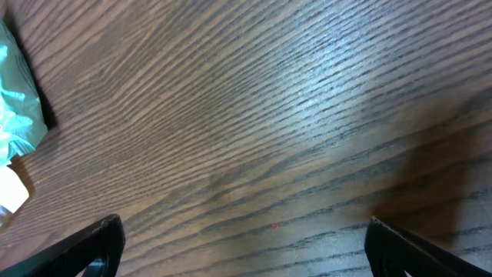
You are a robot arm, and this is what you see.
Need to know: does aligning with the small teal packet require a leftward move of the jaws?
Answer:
yes
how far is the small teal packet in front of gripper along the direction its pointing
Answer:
about 92 millimetres
